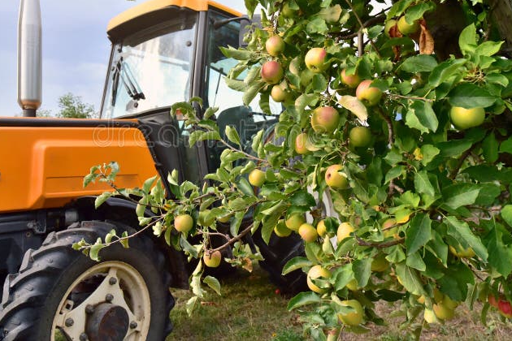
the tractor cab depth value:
3.79 metres
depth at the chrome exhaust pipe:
3.81 metres
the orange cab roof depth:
3.82 metres
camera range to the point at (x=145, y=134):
3.63 metres
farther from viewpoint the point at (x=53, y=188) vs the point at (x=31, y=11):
the point at (x=31, y=11)
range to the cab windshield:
3.89 metres
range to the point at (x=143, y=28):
4.01 metres
